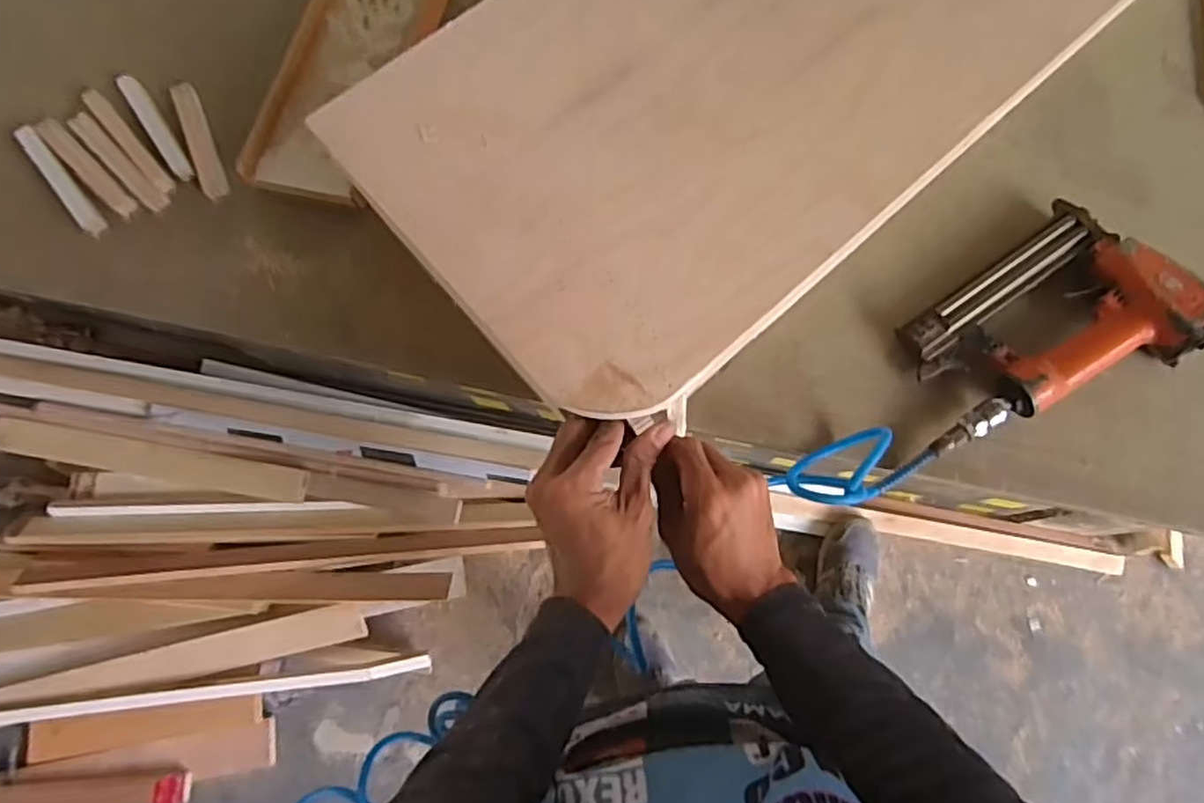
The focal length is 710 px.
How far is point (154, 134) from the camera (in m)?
0.667
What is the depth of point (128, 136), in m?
0.661
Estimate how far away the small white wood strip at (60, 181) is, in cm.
65.0
